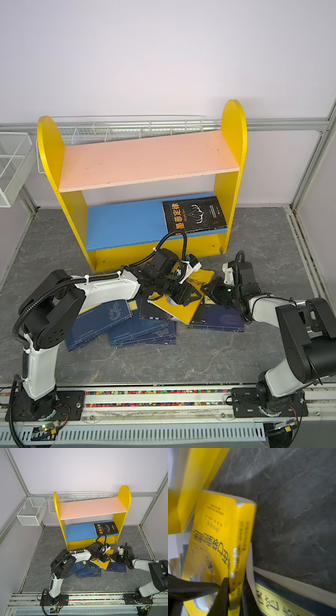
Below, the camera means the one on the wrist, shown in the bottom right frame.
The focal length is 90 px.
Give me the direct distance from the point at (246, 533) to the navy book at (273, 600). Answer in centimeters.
Roughly 7 cm.
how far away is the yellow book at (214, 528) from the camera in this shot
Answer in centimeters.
That's 12 cm.
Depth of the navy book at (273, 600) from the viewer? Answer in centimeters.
The depth is 9 cm.
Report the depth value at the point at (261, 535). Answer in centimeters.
Roughly 11 cm from the viewpoint.
